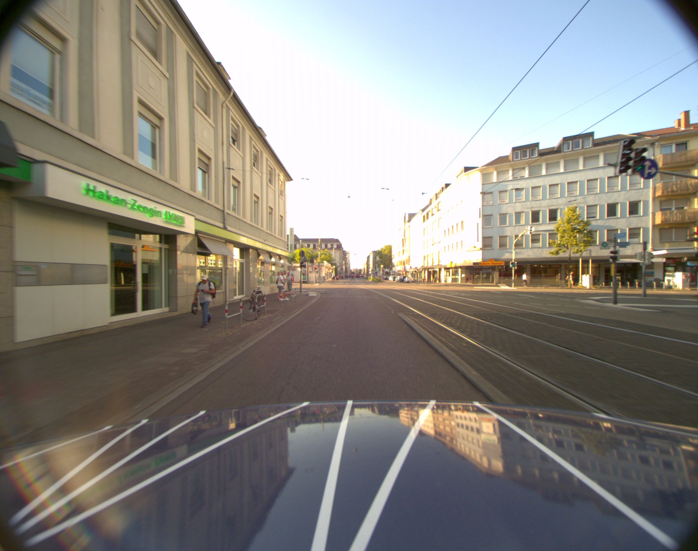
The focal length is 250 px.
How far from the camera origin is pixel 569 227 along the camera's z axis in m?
25.8

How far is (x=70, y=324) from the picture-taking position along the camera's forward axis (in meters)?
5.76

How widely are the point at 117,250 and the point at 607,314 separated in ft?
62.6

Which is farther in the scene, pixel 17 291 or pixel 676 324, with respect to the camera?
pixel 676 324

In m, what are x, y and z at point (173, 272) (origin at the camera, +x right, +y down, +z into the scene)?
(-6.57, -0.22, 9.09)

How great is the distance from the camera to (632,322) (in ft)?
27.5

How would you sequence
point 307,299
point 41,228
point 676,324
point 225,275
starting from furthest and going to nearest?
point 307,299 > point 225,275 > point 676,324 > point 41,228

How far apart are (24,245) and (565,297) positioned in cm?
2488

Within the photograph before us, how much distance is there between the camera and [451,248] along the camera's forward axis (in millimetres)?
41903

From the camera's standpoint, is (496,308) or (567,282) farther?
(567,282)

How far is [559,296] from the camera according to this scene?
58.6 ft

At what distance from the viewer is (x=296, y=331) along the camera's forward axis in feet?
24.3

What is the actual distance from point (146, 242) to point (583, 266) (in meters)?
46.1

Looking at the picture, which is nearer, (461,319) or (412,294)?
(461,319)

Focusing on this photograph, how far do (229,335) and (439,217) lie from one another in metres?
48.1

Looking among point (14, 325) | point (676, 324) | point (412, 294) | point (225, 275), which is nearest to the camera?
point (14, 325)

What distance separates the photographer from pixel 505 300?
14.6m

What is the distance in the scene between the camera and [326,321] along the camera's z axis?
8.67 m

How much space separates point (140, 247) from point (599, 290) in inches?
1352

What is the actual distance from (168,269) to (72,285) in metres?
3.34

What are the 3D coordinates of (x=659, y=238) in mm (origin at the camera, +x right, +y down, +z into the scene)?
(34272, -4436, 27163)

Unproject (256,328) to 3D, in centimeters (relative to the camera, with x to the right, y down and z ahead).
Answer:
(-299, 159, 783)

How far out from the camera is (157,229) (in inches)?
293
